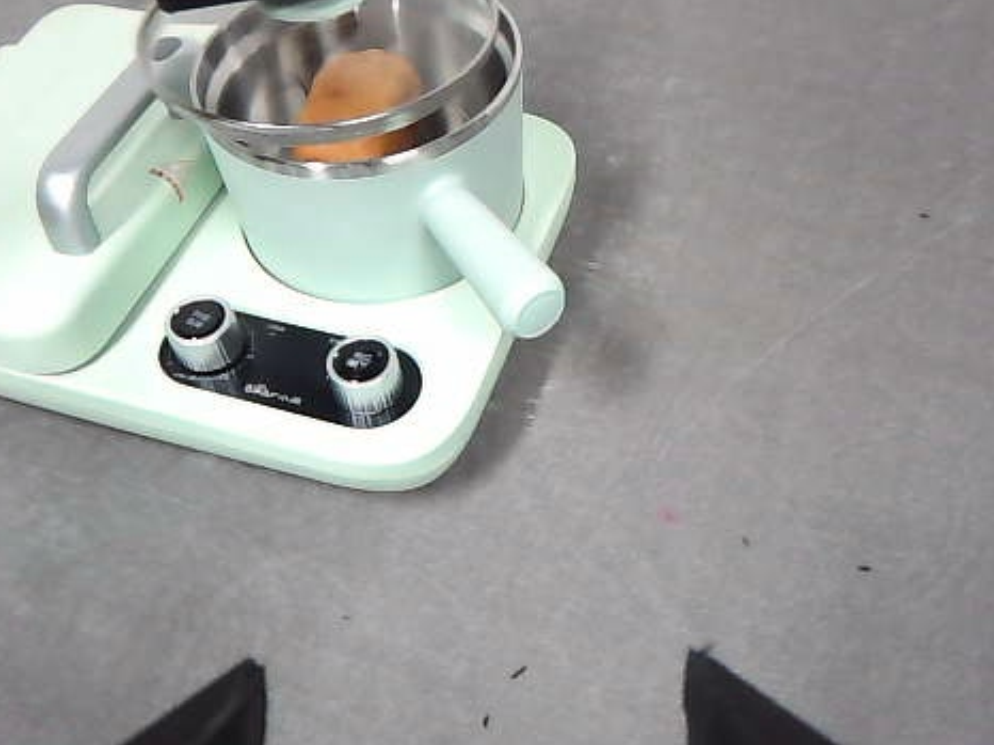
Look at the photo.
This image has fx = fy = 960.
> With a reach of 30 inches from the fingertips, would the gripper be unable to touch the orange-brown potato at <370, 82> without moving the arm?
no
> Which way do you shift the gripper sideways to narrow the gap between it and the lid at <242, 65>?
left
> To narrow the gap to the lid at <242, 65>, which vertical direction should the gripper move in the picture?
up
